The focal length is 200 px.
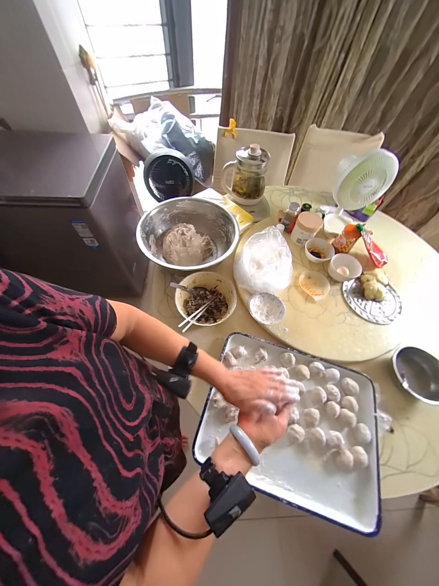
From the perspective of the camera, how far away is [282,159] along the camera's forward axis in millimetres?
1278

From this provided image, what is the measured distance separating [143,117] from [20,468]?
1880 millimetres

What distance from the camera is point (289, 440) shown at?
54.2 cm

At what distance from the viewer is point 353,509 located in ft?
1.61

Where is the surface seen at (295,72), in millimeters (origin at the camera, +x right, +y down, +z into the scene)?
(534, -1547, 1418)

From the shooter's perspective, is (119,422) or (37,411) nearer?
(37,411)

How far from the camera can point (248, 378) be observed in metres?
0.41

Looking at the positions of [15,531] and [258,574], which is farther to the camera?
[258,574]

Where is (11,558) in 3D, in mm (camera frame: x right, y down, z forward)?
(-141, 180, 137)

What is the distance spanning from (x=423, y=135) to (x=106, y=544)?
85.60 inches

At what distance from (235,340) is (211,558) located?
1356mm

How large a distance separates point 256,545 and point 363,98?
271.7cm

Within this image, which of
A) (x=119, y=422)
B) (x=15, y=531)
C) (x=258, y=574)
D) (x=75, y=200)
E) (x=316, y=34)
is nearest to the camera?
(x=15, y=531)

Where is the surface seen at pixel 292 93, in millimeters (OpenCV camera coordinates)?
(539, -1480, 1499)

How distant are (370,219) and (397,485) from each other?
1.09 m

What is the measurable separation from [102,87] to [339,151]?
1.55m

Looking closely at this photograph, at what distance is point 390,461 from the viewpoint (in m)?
0.55

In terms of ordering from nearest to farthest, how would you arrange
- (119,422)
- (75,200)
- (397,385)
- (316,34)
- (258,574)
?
(119,422) < (397,385) < (75,200) < (258,574) < (316,34)

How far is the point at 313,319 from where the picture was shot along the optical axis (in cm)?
70.9

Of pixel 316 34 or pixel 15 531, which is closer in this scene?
pixel 15 531

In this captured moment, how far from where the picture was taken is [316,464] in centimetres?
53.5

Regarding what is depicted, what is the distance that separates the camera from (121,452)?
23.7 centimetres

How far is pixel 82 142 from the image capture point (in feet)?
3.73
